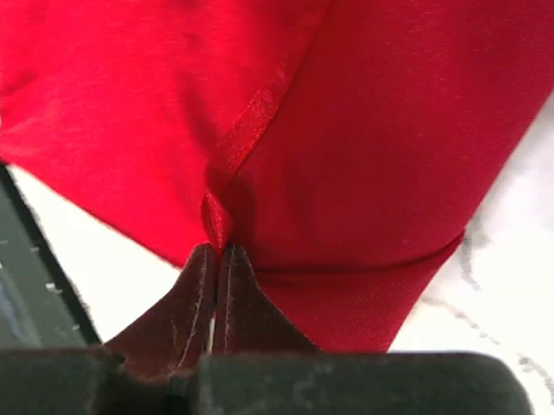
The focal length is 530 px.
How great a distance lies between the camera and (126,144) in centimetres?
17.6

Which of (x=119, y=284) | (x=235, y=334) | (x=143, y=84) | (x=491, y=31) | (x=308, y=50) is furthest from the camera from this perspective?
(x=119, y=284)

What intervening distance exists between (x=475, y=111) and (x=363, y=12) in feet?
0.108

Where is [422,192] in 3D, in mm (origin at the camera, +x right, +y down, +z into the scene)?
(35, -4, 130)

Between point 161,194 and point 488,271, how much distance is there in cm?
10.5

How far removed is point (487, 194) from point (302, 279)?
2.01 inches

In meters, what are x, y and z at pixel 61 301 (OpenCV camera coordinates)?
(-0.113, 0.049, 0.272)

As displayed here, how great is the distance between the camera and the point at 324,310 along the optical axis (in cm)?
14.4

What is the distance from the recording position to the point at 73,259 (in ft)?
0.800

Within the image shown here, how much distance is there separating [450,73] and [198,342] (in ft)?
0.256

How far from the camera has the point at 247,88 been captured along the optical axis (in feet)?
0.478

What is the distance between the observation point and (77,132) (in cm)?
18.3

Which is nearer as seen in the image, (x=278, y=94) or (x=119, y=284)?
(x=278, y=94)

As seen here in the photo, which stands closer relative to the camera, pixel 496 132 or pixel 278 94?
pixel 496 132

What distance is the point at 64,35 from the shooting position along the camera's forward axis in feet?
0.545

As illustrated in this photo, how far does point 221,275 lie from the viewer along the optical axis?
0.119 meters

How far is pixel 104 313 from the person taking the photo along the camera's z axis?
0.822ft

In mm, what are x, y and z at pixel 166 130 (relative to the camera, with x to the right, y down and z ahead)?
(-35, -25, 165)

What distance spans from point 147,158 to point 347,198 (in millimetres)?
73

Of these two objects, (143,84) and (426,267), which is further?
(143,84)

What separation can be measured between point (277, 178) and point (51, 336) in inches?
8.54

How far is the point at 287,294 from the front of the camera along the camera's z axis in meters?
0.143

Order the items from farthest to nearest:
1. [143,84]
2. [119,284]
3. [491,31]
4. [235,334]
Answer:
[119,284]
[143,84]
[491,31]
[235,334]
